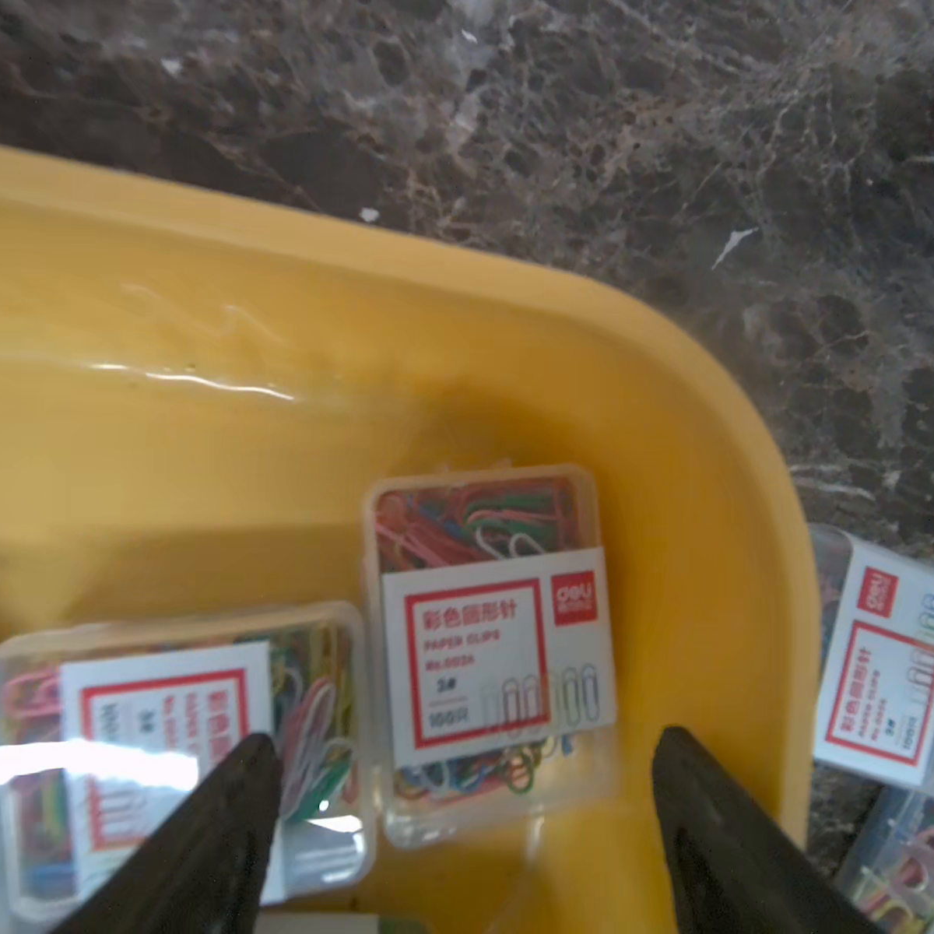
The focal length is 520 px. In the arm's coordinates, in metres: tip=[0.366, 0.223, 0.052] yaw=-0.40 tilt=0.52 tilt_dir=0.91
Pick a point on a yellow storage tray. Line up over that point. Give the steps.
Yellow storage tray: pixel (77, 387)
Spot straight below the gripper: (463, 737)
Error right in the picture ~ -0.085 m
Error up in the picture ~ 0.067 m
Picture right, in the arm's axes = (cos(yaw), sin(yaw)) = (cos(-0.40), sin(-0.40)) = (0.921, -0.389)
Picture up, in the arm's axes = (-sin(yaw), cos(yaw)) = (0.389, 0.921)
Move = error right * picture right + error up * picture up = -0.085 * (0.921, -0.389) + 0.067 * (0.389, 0.921) = (-0.052, 0.095) m
Target = tip + move = (0.366, 0.223) + (-0.052, 0.095) = (0.314, 0.318) m
Length of the move = sqrt((-0.052)**2 + 0.095**2) = 0.108 m
Lined up before the move (within 0.02 m)? 0.108 >= 0.02, so no
